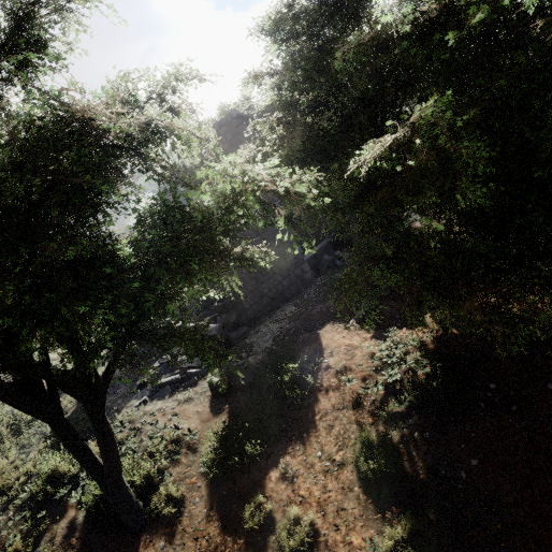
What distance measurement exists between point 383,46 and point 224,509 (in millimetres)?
9051

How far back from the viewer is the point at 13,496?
26.5 ft

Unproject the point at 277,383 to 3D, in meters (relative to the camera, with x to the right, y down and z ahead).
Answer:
(0.06, 2.62, 8.06)

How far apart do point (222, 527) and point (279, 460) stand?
159cm

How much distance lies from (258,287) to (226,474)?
739 centimetres

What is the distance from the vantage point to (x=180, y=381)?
35.0ft

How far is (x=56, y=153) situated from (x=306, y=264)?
1256 cm

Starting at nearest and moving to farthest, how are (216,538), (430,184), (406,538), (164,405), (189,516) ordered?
1. (430,184)
2. (406,538)
3. (216,538)
4. (189,516)
5. (164,405)

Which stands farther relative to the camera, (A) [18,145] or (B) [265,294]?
(B) [265,294]

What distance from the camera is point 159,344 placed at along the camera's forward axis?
4.82m

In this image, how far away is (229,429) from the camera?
778 cm

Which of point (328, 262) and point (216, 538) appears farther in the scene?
point (328, 262)

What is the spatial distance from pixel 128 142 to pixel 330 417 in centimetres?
632

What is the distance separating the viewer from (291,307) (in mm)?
12709

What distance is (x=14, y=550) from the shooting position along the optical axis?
677 centimetres

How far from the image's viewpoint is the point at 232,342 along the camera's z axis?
11.6 meters

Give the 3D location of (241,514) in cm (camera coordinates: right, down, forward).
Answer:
(-63, 439, 599)

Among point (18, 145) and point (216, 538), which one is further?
point (216, 538)

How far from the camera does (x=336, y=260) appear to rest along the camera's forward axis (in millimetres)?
17814

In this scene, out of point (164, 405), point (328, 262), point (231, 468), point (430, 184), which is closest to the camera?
point (430, 184)

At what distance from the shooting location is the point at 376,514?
544 cm

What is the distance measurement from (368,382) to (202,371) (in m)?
5.36

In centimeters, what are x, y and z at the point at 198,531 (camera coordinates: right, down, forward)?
(-143, 474, 609)
